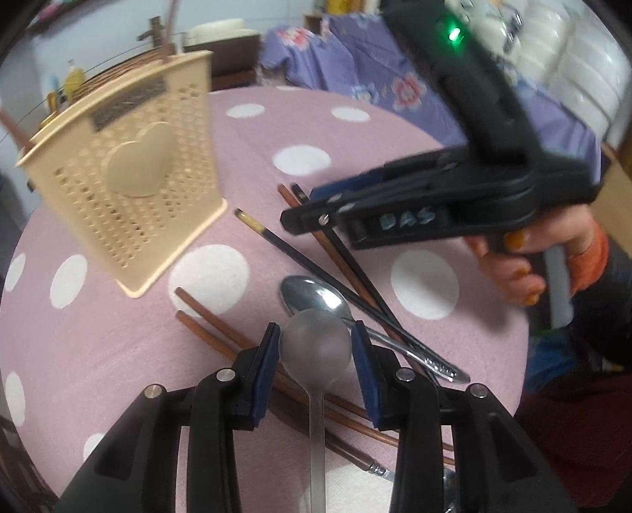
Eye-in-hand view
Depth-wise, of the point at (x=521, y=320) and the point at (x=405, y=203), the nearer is the point at (x=405, y=203).
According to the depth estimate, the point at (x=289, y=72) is 64.3 cm from the camera.
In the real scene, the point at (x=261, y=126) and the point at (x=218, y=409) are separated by 37.8 cm, point to point.
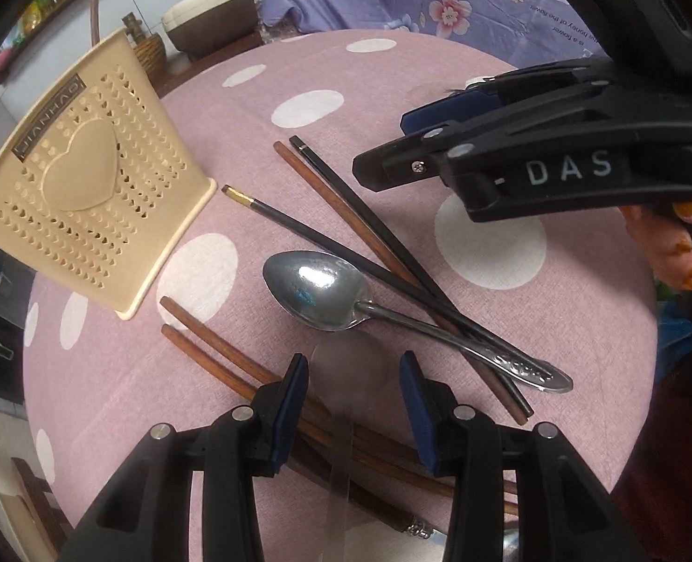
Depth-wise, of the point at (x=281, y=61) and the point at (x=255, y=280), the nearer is the point at (x=255, y=280).
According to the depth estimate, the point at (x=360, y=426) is 11.4 cm from the camera.
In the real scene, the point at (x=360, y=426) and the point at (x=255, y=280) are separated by 9.5 cm, point to point.
